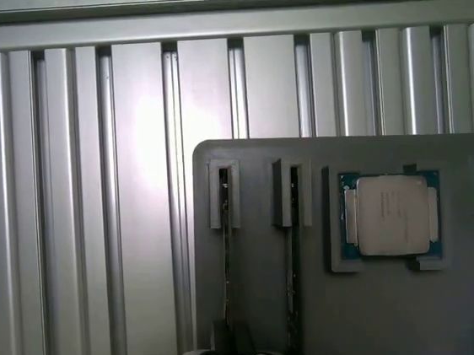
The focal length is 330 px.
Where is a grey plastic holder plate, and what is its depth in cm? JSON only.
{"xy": [395, 322], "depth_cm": 18.6}
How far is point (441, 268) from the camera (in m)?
0.176
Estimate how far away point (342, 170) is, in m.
0.180
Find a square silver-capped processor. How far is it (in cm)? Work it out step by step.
Location: (392, 214)
Edge pixels: (391, 176), (395, 256)
Size in pixels = √((395 - 391)² + (256 - 176)²) = 80 px
True size ≈ 4.2 cm
Depth = focal length · true size / size in pixels = 330 · 4.2 / 80 = 17.3 cm
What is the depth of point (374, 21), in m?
0.196
